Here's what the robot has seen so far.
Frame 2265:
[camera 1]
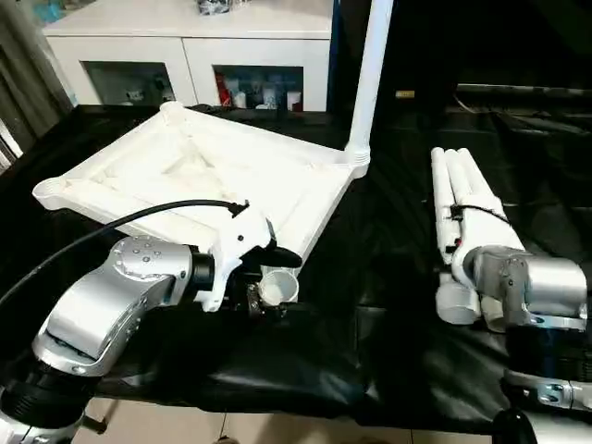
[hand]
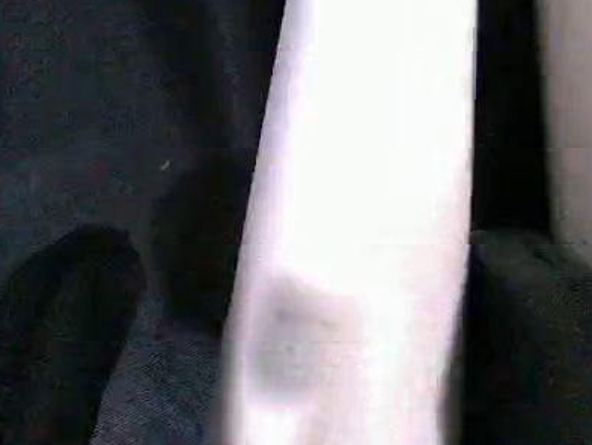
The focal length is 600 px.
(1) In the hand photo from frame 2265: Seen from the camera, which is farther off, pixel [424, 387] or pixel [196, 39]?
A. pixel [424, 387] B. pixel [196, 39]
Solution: B
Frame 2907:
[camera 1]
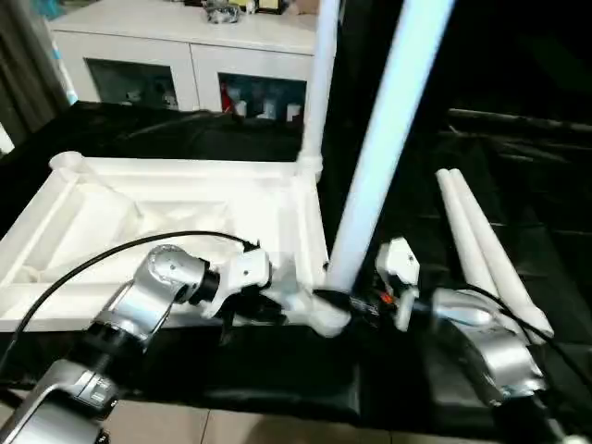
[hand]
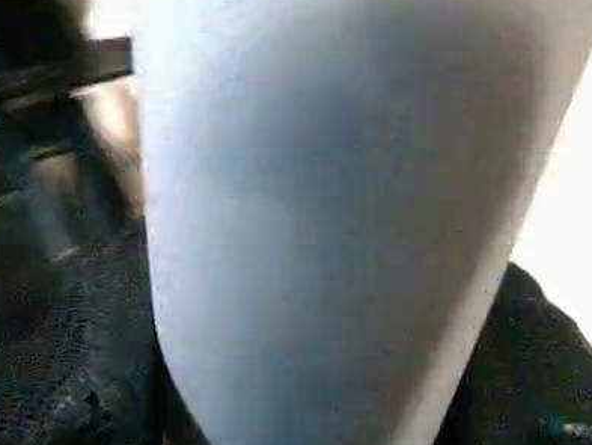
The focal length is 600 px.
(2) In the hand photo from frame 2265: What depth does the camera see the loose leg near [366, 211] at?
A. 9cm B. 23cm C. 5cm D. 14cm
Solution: A
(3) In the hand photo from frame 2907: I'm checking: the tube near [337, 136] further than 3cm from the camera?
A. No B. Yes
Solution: B
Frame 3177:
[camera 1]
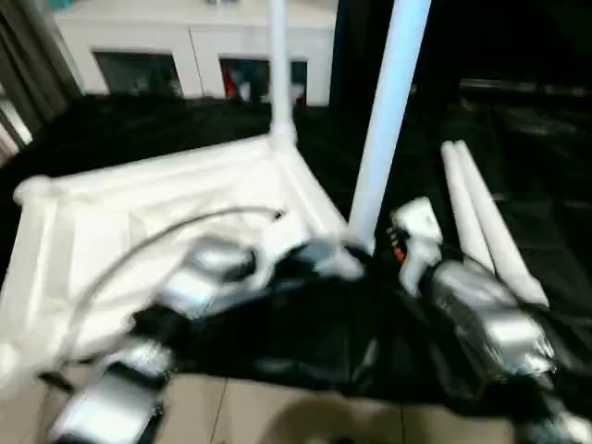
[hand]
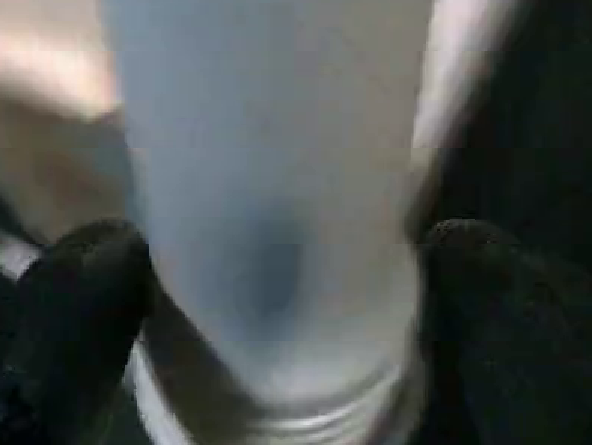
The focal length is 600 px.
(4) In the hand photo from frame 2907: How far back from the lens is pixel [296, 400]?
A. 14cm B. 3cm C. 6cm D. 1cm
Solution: C
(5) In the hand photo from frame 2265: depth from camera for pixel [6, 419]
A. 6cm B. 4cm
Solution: A
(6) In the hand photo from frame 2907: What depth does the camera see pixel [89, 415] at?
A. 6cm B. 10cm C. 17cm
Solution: A
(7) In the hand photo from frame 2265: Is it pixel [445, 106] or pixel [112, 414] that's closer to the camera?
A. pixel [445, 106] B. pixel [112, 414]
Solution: A
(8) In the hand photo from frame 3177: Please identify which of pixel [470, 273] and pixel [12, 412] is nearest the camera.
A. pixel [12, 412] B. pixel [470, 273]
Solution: A
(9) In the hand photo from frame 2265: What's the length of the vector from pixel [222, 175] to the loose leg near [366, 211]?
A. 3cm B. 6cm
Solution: B
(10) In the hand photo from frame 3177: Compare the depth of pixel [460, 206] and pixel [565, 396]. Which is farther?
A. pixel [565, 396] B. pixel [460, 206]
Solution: B
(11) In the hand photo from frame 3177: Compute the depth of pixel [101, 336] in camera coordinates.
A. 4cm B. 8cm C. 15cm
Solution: B
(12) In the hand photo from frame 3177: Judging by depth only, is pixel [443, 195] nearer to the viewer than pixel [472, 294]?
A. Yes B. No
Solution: B
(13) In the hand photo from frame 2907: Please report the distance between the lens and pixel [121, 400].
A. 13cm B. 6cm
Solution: B
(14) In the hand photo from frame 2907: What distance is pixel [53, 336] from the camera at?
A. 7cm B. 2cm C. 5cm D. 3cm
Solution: A
